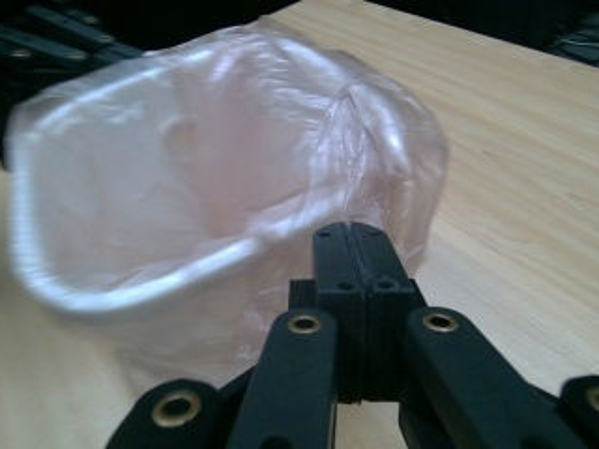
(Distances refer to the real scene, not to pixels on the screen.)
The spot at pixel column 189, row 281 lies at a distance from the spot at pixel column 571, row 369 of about 217 millimetres.
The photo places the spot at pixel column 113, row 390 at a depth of 259 millimetres.
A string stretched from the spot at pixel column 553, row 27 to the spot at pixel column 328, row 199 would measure 1790 millimetres.
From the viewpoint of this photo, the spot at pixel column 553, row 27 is 1491 millimetres away.
